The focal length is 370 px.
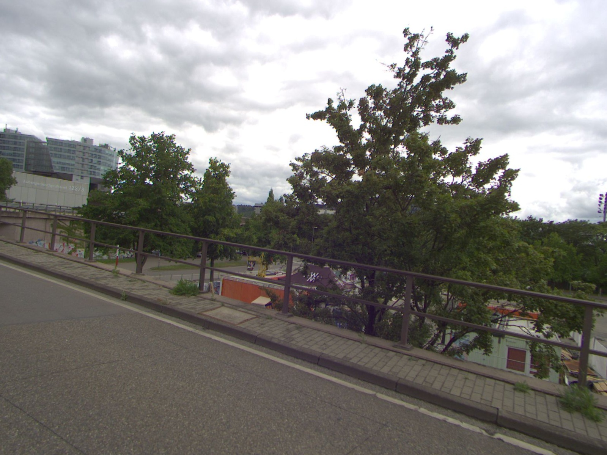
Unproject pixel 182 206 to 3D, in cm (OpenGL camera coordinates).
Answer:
(-1073, 179, -3323)

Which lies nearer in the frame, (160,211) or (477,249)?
(477,249)

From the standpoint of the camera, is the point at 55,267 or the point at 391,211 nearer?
the point at 391,211

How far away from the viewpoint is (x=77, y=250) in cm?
4872

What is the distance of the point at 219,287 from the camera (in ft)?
101

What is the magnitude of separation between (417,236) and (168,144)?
28.3 m

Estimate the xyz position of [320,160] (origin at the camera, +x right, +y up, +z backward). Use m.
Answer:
(0.35, 1.38, -8.09)

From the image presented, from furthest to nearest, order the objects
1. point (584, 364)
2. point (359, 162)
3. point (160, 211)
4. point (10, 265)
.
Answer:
point (160, 211)
point (584, 364)
point (10, 265)
point (359, 162)

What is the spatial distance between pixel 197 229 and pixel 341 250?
105 feet

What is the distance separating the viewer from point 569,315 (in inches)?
245

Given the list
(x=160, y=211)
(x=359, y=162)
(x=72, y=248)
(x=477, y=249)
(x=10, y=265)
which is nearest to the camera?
(x=477, y=249)

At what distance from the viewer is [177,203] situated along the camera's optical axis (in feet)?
110

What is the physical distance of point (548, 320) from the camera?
6413mm

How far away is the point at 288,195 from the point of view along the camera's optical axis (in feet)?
35.4

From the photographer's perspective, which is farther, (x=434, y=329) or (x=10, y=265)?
(x=434, y=329)

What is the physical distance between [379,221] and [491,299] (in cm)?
336

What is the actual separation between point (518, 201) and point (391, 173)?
7.12ft

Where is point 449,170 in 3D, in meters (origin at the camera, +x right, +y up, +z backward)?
(2.79, 1.05, -7.15)

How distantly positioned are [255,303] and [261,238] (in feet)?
71.4

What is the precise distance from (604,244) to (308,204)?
88417 millimetres

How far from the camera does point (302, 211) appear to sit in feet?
33.0

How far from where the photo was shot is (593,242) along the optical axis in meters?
77.2

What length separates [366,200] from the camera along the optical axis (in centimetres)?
652
